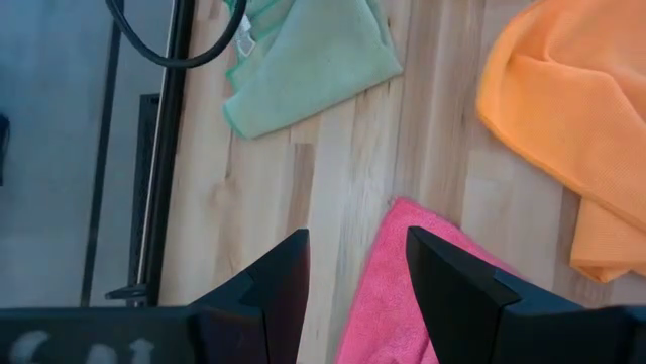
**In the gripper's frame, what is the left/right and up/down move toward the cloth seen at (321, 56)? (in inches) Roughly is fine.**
1 in left, then 3 in up.

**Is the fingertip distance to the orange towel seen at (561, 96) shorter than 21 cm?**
No.

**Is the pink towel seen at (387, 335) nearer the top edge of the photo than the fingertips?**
No.

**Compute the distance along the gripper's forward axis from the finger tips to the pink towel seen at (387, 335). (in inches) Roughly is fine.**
7 in.

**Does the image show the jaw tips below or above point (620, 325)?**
Above.

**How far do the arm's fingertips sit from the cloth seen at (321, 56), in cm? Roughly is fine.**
35 cm.

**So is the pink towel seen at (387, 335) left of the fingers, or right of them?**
Right.

